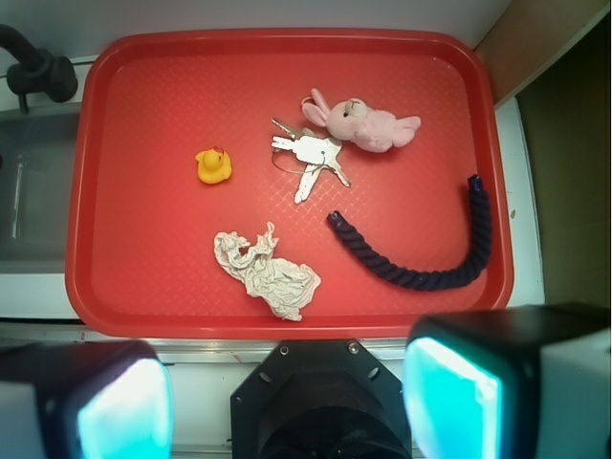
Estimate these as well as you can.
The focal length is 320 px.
The distance from the crumpled white cloth at (268, 273) to the yellow duck at (213, 165) is 0.107 metres.
The range from the camera to the pink plush toy at (367, 123) is 0.274 metres.
The distance from the camera to the surface at (578, 221) is 0.272 metres.
The depth of the crumpled white cloth at (268, 273) is 0.271 metres.
Straight-line distance, the red tray at (124, 287) to the pink plush toy at (367, 123): 0.262 metres.
From the viewpoint of this photo, the red tray at (124, 287) is 0.282 metres away.
The scene depth at the surface at (213, 401) is 0.275 metres.
